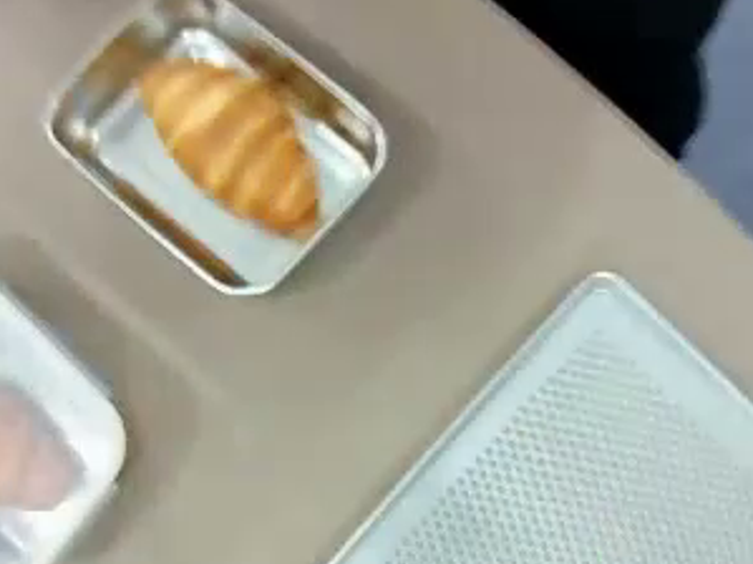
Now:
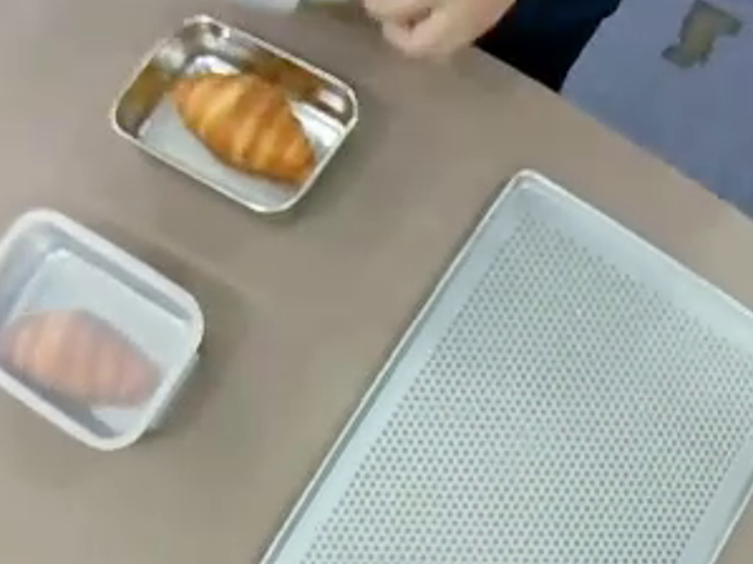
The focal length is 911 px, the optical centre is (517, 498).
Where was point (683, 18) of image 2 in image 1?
out of view
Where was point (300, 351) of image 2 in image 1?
[261, 477]
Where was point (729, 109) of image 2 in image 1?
out of view
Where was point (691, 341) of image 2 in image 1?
out of view
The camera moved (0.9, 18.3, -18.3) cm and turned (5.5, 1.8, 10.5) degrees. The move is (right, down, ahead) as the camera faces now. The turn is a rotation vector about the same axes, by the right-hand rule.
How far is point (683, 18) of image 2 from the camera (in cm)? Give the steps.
In image 1: out of view, so can't triangulate
Depth ≈ 174.9 cm
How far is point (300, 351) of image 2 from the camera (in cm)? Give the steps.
In image 1: (261, 477)
Lens distortion: small
With the camera's turn undone = (261, 477) rotated by (-5.5, -1.8, -10.5) degrees = (237, 615)
Disparity in y = 615 - 351 = 264 px
Pixels from centre = 615 - 498 = 117 px
Depth = (focal length * move down - pixels from centre * move ahead) / disparity = (911 * 18.3 - 117 * (-18.3)) / 264 = (16671.3 - (-2141.1)) / 264 = 18812.4 / 264 = 71.3 cm
